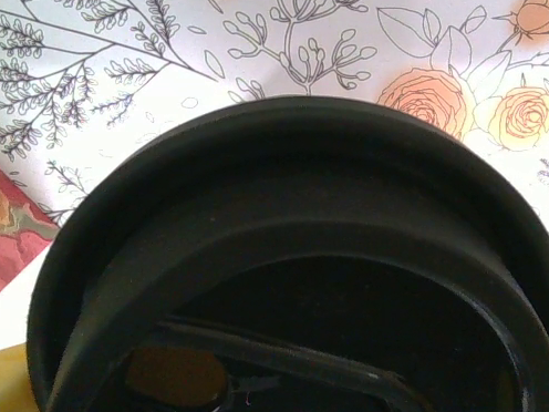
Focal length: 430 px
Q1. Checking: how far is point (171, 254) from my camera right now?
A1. 58mm.

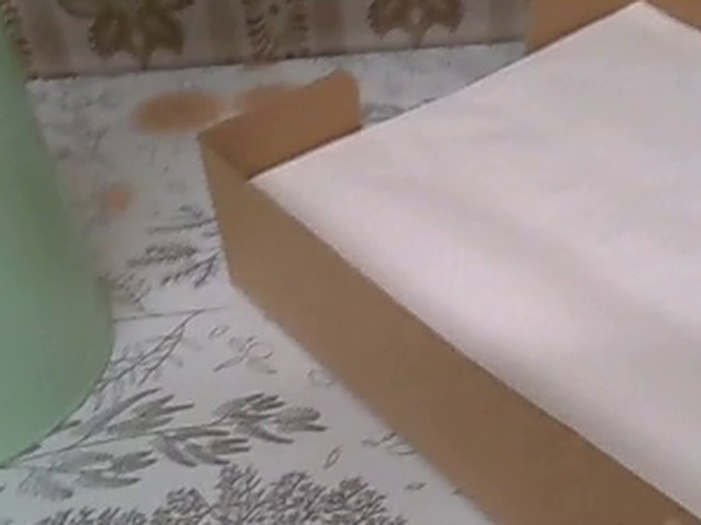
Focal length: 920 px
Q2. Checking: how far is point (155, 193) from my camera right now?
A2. 370mm.

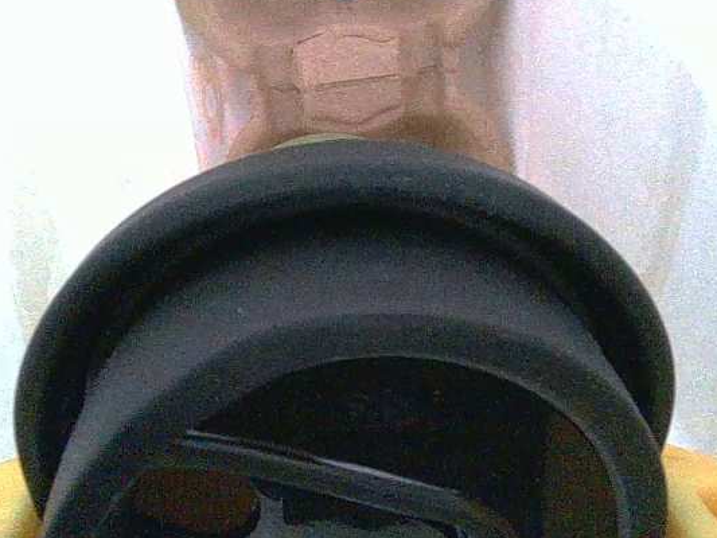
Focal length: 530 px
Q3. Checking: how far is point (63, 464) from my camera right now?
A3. 60mm.

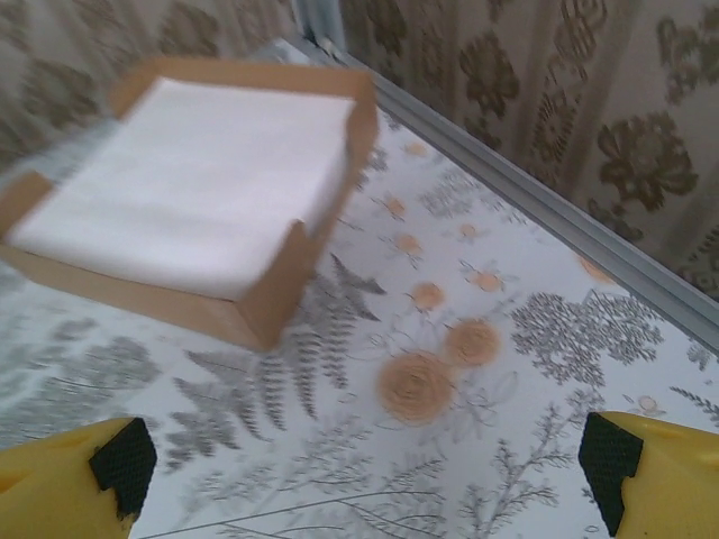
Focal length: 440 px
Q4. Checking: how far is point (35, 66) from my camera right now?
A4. 405mm.

